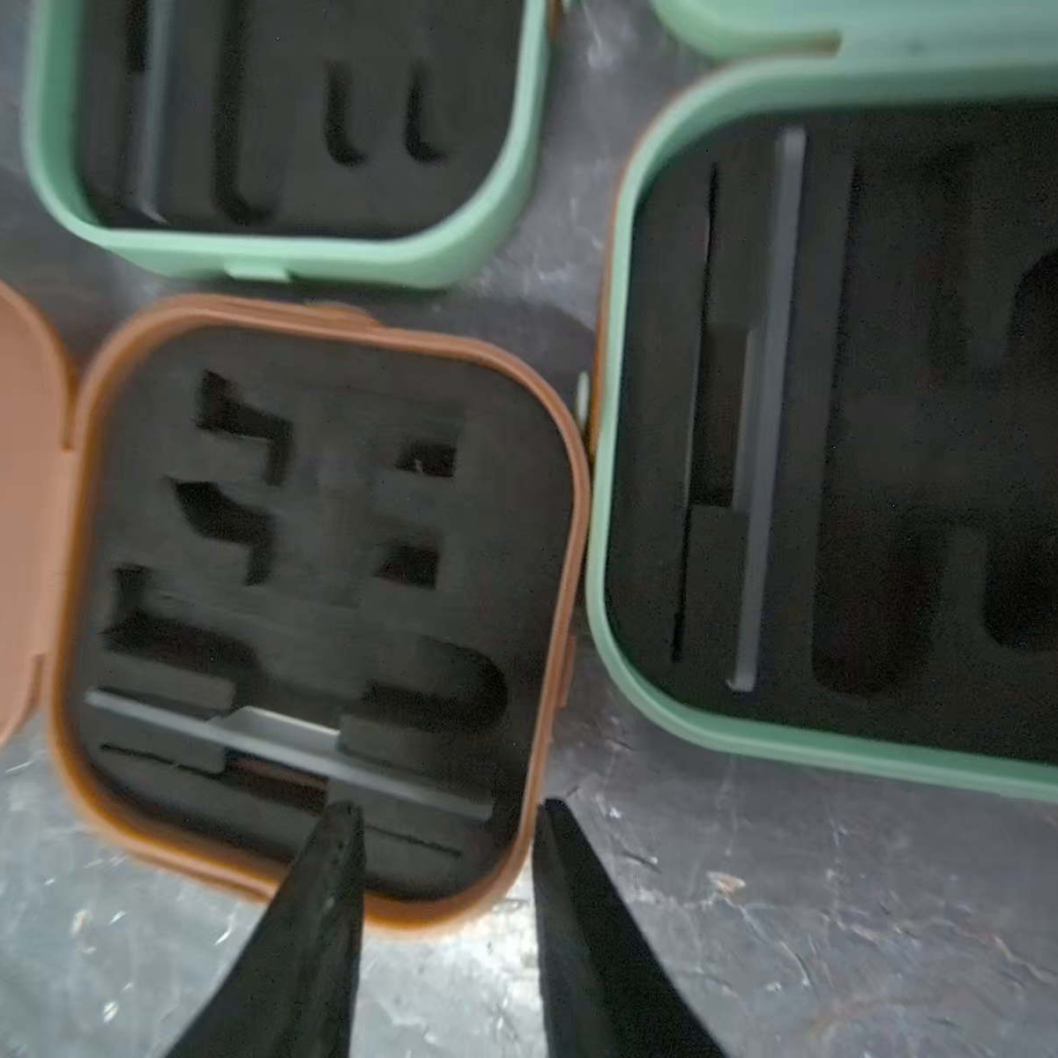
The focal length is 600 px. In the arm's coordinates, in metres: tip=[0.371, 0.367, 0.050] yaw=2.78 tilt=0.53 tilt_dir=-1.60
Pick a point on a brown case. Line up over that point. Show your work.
Brown case: pixel (314, 587)
Spot straight below the gripper: (473, 802)
Gap right in the picture ≈ -0.033 m
Gap up in the picture ≈ 0.038 m
Picture right, in the arm's axes = (cos(yaw), sin(yaw)) = (cos(2.78), sin(2.78)) = (-0.935, 0.354)
Picture up, in the arm's axes = (-sin(yaw), cos(yaw)) = (-0.354, -0.935)
Move = gap right × picture right + gap up × picture up = -0.033 × (-0.935, 0.354) + 0.038 × (-0.354, -0.935) = (0.017, -0.047) m
Goal = tip + move = (0.371, 0.367) + (0.017, -0.047) = (0.388, 0.320) m
Distance to move = √(0.017² + (-0.047)²) = 0.050 m
Lined up before the move (within 0.02 m)? 0.050 ≥ 0.02, so no
